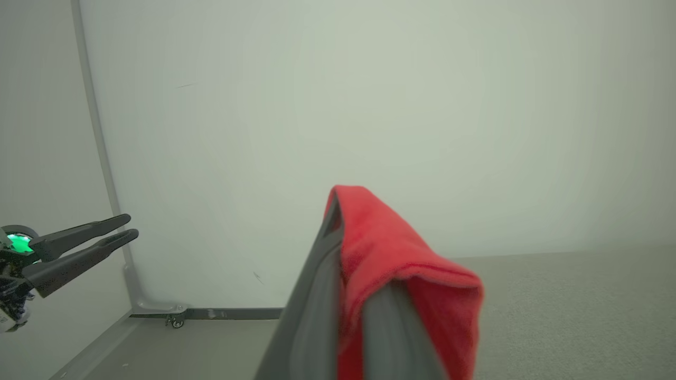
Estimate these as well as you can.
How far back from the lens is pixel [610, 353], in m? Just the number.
0.337
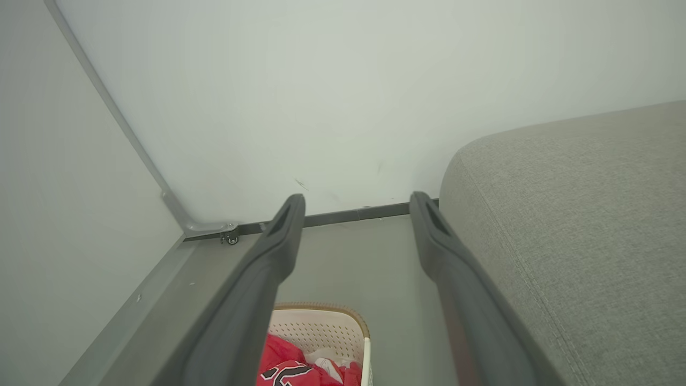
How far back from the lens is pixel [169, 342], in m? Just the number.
0.715
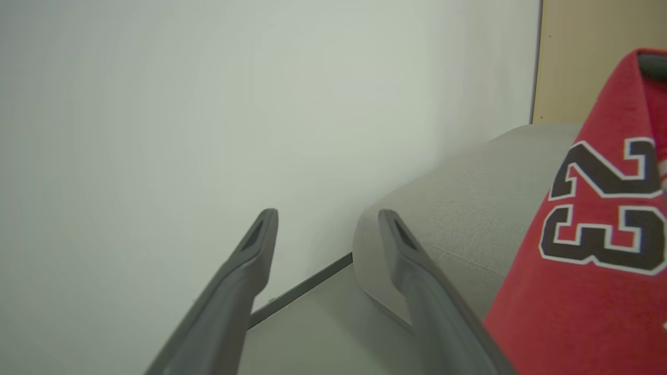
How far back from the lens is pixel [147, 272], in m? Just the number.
0.632
